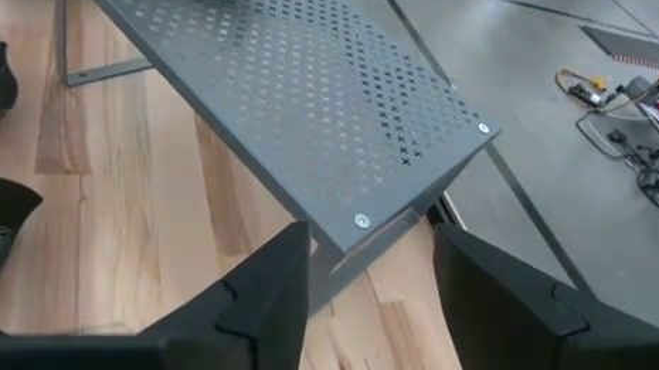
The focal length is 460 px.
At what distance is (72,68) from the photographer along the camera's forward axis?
45.1 cm

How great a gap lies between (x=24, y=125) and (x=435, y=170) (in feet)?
1.126

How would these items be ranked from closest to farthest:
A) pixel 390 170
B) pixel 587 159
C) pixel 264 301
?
pixel 264 301
pixel 390 170
pixel 587 159

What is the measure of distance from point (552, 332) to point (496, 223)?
79.55 inches

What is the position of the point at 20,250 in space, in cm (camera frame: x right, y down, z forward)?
(-21.7, 4.6, 32.4)

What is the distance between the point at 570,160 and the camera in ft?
8.256

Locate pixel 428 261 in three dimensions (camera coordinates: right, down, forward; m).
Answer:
(0.097, 0.075, 0.455)

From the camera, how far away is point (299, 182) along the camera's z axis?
26.9cm

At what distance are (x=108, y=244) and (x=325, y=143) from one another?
18.6cm

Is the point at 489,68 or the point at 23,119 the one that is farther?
the point at 489,68

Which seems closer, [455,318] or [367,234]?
[455,318]

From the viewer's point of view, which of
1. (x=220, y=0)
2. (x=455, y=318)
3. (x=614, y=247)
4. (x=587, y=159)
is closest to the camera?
(x=455, y=318)

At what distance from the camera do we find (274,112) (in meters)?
0.300

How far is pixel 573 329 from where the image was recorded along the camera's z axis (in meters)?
0.061

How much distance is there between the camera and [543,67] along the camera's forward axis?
10.555 feet

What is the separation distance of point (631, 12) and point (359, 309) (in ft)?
19.898

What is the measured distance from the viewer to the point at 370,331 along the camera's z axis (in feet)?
1.260

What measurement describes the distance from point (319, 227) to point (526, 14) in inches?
166.01

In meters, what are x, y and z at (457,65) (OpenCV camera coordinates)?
(0.774, -0.723, 2.767)

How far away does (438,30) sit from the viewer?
118.47 inches

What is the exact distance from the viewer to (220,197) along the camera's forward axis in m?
0.415

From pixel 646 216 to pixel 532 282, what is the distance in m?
2.875

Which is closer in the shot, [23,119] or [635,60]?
[23,119]
